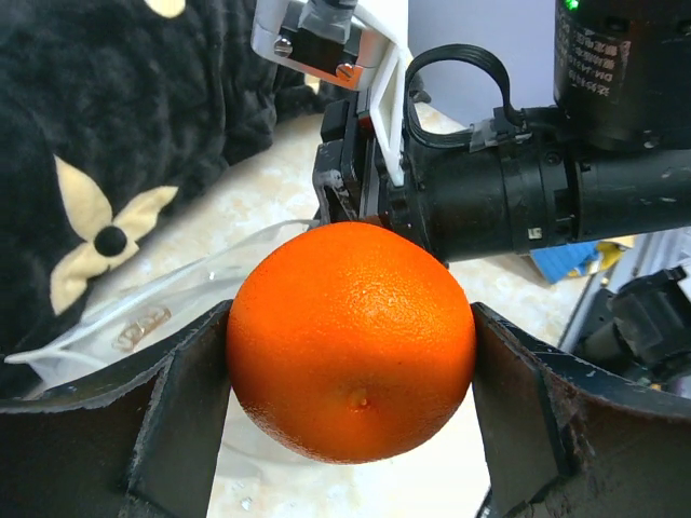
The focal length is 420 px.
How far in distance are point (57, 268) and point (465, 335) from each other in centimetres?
36.6

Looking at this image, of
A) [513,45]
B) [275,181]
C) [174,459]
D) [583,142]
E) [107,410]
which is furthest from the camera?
[513,45]

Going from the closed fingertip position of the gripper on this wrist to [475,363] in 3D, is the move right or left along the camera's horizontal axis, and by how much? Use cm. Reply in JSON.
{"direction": "right", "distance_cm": 3.8}

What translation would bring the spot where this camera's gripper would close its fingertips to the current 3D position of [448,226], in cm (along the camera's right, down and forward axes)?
(3.8, -3.3, 1.9)

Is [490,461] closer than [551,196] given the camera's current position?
Yes

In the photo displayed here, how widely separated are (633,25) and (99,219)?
402mm

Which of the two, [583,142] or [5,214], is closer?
[583,142]

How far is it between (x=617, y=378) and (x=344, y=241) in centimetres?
7.2

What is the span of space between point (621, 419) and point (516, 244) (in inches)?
4.56

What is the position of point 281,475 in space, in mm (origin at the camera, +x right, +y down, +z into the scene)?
(-61, 187, 364)

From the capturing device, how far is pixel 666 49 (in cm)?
12.0

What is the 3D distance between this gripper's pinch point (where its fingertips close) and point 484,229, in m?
0.063

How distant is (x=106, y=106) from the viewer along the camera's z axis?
0.355 m

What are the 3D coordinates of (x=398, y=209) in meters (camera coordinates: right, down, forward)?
(0.017, -0.018, 0.153)

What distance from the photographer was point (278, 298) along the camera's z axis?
0.112m

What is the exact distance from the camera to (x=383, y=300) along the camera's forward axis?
109 mm

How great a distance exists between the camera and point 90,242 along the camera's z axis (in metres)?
0.379

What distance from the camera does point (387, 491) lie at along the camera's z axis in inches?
14.59

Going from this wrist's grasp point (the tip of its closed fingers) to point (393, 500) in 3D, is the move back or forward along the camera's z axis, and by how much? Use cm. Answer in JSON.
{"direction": "forward", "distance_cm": 21.8}

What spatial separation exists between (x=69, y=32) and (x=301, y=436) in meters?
0.395

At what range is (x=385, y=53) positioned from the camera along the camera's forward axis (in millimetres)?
125

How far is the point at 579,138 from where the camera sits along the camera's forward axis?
0.495 ft

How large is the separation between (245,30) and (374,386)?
44.1 centimetres

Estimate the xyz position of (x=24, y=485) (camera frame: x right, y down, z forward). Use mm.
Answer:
(-44, 30, 56)

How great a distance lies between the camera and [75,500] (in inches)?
2.56

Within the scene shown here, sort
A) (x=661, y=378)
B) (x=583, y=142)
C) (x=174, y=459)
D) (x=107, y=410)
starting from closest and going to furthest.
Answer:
(x=107, y=410) → (x=174, y=459) → (x=583, y=142) → (x=661, y=378)

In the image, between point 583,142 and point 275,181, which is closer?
point 583,142
